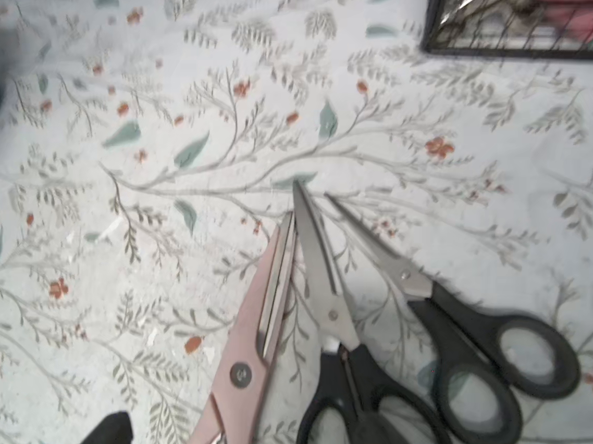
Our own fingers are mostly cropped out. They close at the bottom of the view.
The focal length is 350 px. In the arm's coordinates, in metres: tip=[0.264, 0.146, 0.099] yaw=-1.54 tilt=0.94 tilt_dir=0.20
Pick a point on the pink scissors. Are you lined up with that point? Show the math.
Pink scissors: at (230, 413)
Spot straight below the gripper: (292, 426)
Error right in the image ≈ -0.030 m
Error up in the image ≈ 0.005 m
Image right, in the arm's axes = (cos(yaw), sin(yaw)) = (cos(-1.54), sin(-1.54)) = (0.031, -1.000)
Image up, in the arm's axes = (-sin(yaw), cos(yaw)) = (1.000, 0.031)
Move = error right × image right + error up × image up = -0.030 × (0.031, -1.000) + 0.005 × (1.000, 0.031) = (0.004, 0.030) m
New position = tip + move = (0.264, 0.146) + (0.004, 0.030) = (0.268, 0.176) m
Distance to move = √(0.004² + 0.030²) = 0.030 m
Lined up (within 0.02 m)? 0.030 ≥ 0.02, so no
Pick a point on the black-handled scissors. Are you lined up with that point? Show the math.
Black-handled scissors: at (467, 333)
Spot straight below the gripper: (292, 426)
Error right in the image ≈ 0.088 m
Error up in the image ≈ 0.038 m
Image right, in the arm's axes = (cos(yaw), sin(yaw)) = (cos(-1.54), sin(-1.54)) = (0.031, -1.000)
Image up, in the arm's axes = (-sin(yaw), cos(yaw)) = (1.000, 0.031)
Move = error right × image right + error up × image up = 0.088 × (0.031, -1.000) + 0.038 × (1.000, 0.031) = (0.041, -0.087) m
New position = tip + move = (0.264, 0.146) + (0.041, -0.087) = (0.305, 0.059) m
Distance to move = √(0.041² + (-0.087)²) = 0.096 m
Lined up (within 0.02 m)? 0.096 ≥ 0.02, so no
